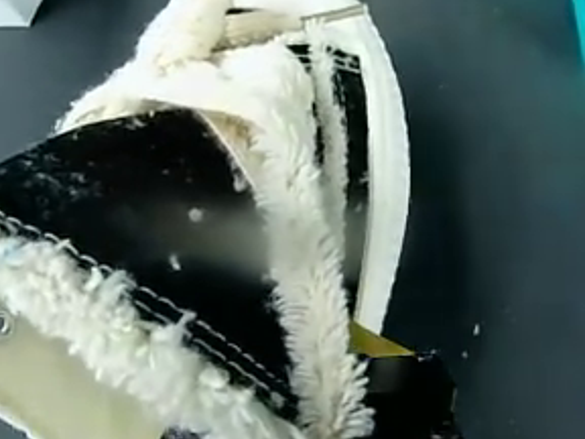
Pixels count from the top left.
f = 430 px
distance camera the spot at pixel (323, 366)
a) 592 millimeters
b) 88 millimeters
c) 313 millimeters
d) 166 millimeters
b)
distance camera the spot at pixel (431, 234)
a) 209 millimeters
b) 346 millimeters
a)
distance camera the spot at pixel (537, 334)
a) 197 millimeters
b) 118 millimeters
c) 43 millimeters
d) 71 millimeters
a)
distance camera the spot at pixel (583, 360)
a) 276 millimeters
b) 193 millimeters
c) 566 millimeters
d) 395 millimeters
b)
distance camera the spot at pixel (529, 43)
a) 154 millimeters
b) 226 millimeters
b)
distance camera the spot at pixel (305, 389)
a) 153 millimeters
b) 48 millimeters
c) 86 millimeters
c)
